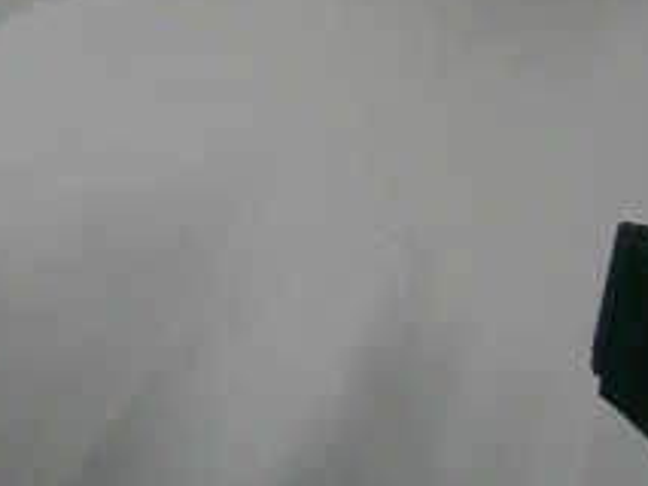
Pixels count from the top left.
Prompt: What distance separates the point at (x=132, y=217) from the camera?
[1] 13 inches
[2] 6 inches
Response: 2

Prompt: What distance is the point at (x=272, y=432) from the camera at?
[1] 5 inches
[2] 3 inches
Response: 1

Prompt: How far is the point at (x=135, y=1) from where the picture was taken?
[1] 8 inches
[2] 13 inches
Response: 1

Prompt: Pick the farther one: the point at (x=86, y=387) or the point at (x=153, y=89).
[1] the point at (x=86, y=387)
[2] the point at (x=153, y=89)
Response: 2

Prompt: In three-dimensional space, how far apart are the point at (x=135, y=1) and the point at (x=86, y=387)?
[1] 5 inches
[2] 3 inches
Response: 1

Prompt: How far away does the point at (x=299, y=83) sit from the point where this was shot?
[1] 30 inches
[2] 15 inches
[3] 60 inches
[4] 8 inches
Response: 4

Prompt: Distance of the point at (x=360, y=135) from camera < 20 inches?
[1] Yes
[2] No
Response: 1

